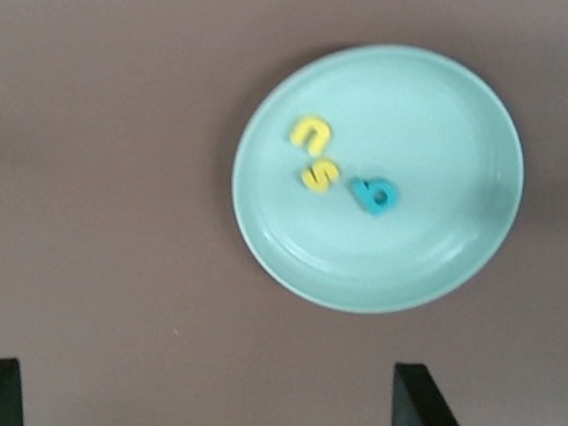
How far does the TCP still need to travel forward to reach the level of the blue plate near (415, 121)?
27.7cm
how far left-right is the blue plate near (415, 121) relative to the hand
12.4cm to the right
